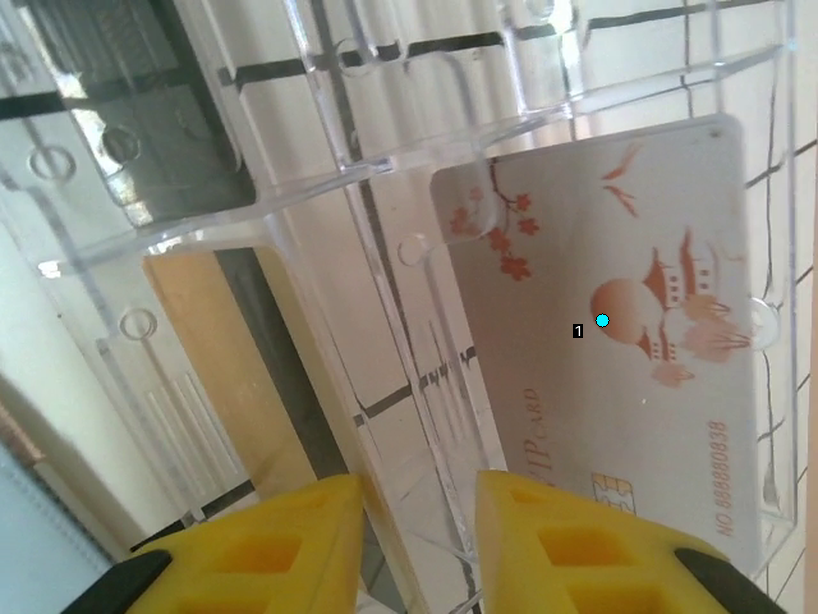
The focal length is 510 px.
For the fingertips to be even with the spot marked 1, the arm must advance 13 millimetres.
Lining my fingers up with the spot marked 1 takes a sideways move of 33 millimetres right.
